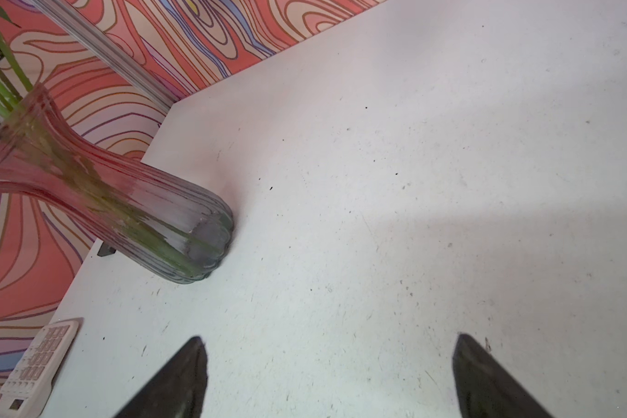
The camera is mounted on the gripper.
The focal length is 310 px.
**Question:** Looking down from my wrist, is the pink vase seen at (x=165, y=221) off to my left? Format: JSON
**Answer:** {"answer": true}

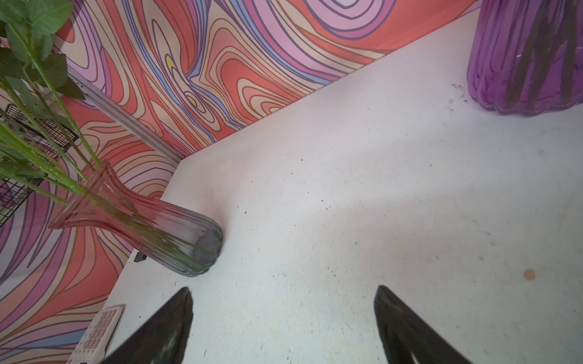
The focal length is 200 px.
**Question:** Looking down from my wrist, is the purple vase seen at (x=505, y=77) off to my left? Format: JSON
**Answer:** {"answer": false}

